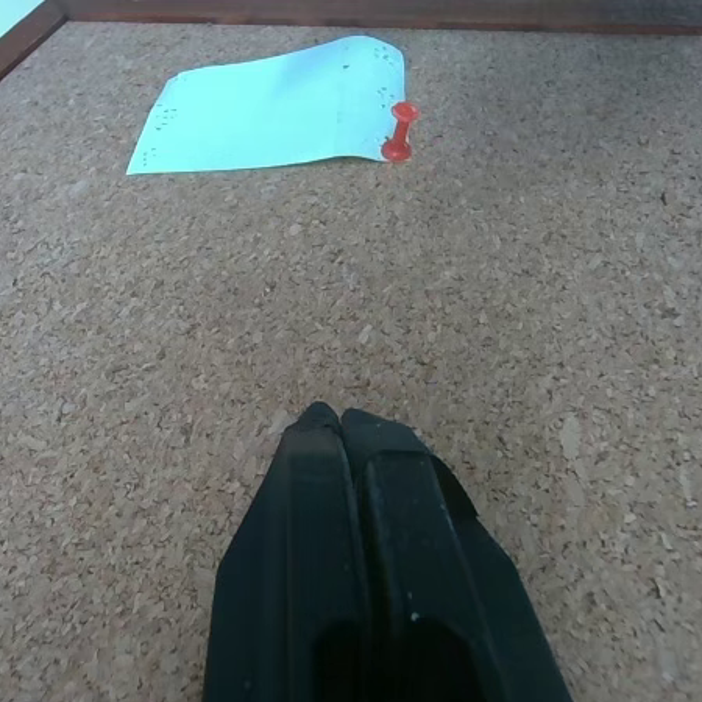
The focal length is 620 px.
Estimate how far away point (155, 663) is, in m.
0.088
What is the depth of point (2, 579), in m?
0.098
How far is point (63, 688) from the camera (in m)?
0.087
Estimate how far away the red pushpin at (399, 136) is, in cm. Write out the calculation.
Actual span ~ 1.4 cm
Endpoints: (393, 162), (409, 103)
Span in pixels = sqrt((409 - 393)**2 + (162 - 103)**2) = 61 px
Distance from the camera = focal length * actual span / span in pixels = 620 * 1.4 / 61 = 14.2 cm
